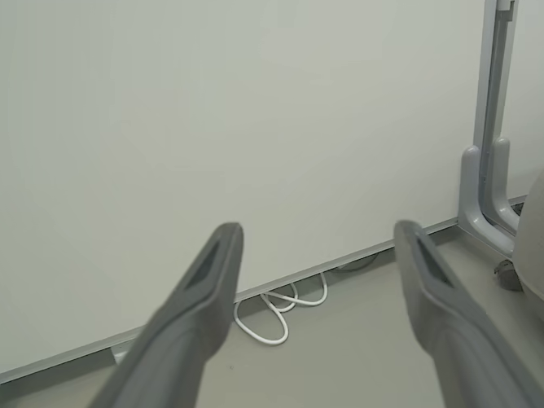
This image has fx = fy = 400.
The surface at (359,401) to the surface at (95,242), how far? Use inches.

18.7 inches

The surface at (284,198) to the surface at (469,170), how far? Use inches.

15.6 inches

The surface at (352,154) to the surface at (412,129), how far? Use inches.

5.0 inches

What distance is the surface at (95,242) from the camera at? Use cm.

64.6 centimeters

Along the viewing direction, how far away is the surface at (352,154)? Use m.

0.694 meters

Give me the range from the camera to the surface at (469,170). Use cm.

77.6 centimeters

